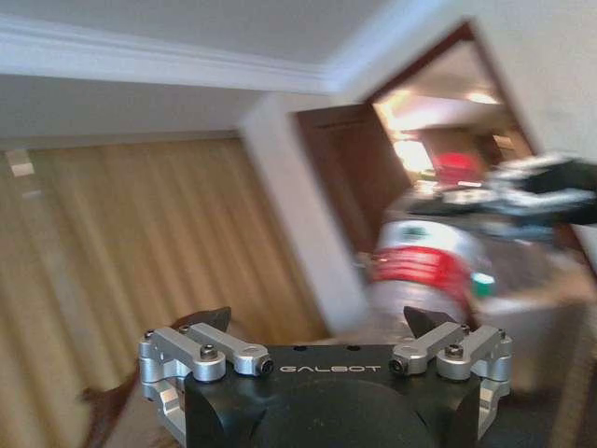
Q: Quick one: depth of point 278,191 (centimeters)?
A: 268.2 cm
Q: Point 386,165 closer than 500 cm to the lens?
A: yes
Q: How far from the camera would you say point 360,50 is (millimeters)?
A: 2784 mm
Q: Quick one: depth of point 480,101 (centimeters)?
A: 239.8 cm
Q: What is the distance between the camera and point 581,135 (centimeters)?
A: 200.0 cm
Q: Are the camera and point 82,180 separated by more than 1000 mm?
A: yes
